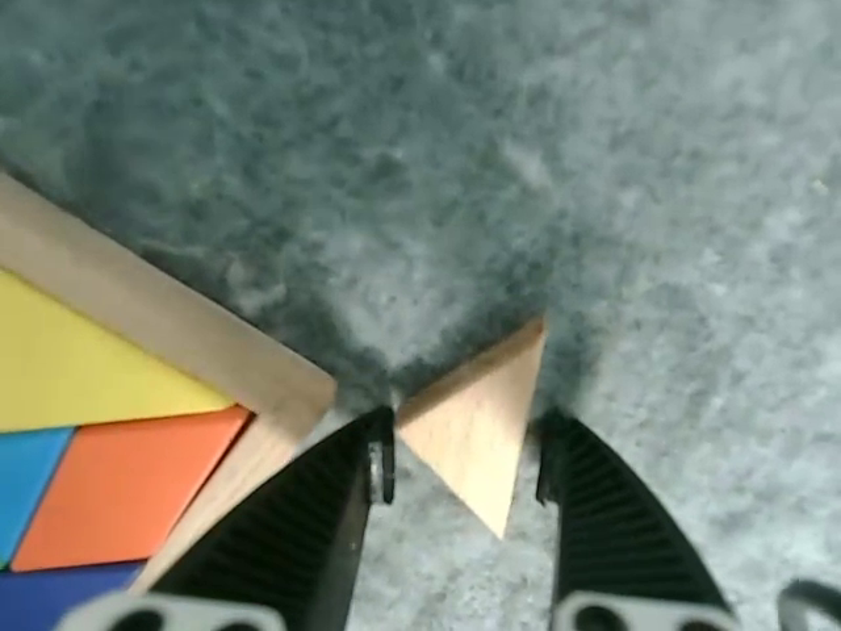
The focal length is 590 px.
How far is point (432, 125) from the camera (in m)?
0.093
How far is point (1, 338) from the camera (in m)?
0.104
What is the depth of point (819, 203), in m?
0.096
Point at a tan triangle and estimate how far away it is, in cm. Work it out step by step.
Location: (463, 426)
Edge pixels: (405, 403), (526, 429)
Size in the image = sqrt((526 - 405)^2 + (429 - 403)^2) = 124 px
Actual size: about 2.4 cm
Distance = focal length * actual size / size in the image = 590 * 2.4 / 124 = 11.4 cm
